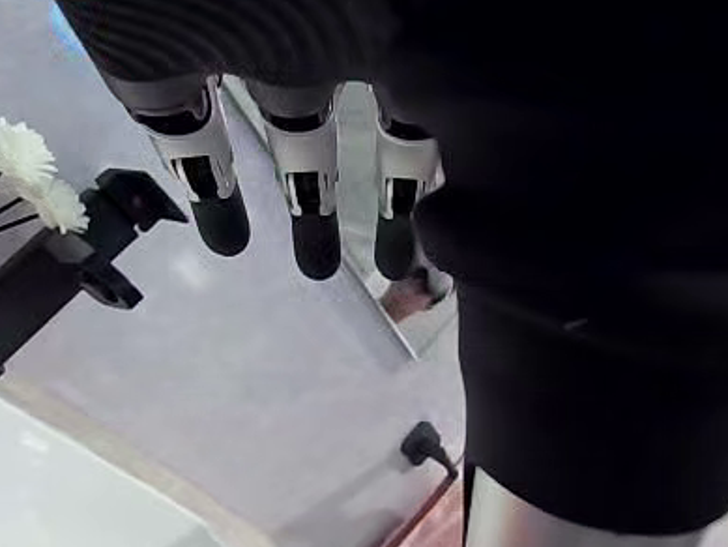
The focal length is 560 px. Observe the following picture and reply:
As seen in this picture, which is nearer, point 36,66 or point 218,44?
point 218,44

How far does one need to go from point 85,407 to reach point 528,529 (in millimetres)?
541

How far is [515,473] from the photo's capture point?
66 millimetres

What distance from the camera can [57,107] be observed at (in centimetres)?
47.8

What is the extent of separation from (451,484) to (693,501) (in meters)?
0.84

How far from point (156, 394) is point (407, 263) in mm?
460

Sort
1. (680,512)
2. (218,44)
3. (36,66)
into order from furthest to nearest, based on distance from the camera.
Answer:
(36,66) → (218,44) → (680,512)

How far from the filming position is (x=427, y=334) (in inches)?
29.73

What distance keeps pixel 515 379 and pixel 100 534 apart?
1.481 feet

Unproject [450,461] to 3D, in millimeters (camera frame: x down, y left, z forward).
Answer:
(286, -131, 827)

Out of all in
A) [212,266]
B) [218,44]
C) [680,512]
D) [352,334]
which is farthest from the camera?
[352,334]

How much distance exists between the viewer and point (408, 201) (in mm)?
160

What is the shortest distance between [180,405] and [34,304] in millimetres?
208

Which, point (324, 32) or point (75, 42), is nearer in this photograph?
point (324, 32)

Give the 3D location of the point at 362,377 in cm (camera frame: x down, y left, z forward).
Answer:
(13.1, 0.2, 71.2)

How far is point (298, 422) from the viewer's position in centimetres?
67.2

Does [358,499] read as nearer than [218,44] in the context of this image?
No

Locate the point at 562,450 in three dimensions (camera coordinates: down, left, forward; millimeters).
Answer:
(19, -22, 59)

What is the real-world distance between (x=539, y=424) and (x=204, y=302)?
549 mm

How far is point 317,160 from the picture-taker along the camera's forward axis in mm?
155

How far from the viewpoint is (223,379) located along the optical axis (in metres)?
0.61

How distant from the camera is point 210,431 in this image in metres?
0.61

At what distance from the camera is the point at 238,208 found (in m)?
0.17
